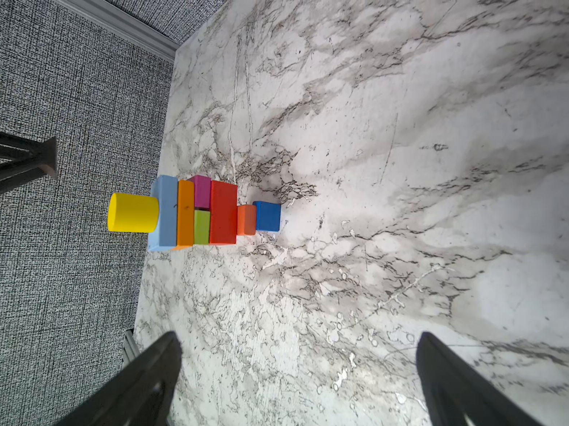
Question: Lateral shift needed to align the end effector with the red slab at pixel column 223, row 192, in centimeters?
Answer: 7.5 centimeters to the left.

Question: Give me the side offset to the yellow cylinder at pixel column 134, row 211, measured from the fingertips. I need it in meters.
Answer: 0.131 meters to the left.

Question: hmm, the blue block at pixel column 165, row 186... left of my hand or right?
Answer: Left.

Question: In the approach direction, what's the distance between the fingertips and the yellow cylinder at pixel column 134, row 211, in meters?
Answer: Roughly 0.115 meters.

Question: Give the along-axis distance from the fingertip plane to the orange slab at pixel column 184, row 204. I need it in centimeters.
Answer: Roughly 14.1 centimeters.

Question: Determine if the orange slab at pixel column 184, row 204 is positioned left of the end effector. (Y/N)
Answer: Y.

